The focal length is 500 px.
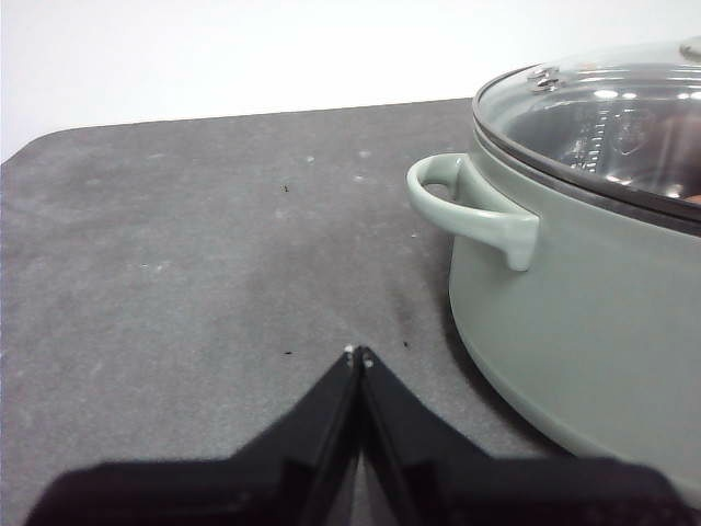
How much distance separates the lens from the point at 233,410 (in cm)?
27.2

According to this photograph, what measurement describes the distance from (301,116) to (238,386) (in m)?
0.517

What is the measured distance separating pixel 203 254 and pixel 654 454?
33.5 cm

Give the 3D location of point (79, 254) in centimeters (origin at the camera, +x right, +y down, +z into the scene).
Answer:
(-23.1, -0.8, 41.4)

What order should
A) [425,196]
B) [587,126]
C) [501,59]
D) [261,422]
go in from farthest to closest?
[501,59], [587,126], [261,422], [425,196]

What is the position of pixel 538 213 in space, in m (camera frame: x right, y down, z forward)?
(0.068, -0.019, 0.189)

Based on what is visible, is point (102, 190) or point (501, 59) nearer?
point (102, 190)

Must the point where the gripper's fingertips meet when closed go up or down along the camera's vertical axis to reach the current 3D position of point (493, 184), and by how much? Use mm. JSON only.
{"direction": "up", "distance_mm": 61}

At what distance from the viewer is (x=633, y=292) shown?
169 mm

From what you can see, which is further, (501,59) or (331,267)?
(501,59)

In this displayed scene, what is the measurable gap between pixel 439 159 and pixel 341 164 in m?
0.332

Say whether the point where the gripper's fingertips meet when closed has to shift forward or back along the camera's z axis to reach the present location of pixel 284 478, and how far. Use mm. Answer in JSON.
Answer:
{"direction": "back", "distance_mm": 78}

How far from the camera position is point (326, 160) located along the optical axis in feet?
1.884

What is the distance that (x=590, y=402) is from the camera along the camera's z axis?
198mm

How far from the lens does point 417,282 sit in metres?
0.365

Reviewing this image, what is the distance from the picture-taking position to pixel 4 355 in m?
0.313

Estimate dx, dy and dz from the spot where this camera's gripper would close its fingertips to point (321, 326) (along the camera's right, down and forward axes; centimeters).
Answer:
(-2.5, 1.4, 19.5)

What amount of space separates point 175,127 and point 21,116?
21.7 centimetres

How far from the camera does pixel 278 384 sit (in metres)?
0.286

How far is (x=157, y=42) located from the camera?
26.45 inches

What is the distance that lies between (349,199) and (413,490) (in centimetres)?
42.9

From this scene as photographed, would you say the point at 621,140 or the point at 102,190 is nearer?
the point at 621,140

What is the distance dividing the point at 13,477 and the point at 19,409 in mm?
47

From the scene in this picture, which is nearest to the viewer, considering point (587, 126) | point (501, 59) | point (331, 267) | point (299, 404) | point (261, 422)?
point (299, 404)

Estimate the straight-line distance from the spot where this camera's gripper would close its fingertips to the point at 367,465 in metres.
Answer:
0.026

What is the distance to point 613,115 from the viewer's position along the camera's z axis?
0.307 meters

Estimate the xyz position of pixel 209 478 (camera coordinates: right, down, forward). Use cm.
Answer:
(-1.6, 2.3, 5.5)
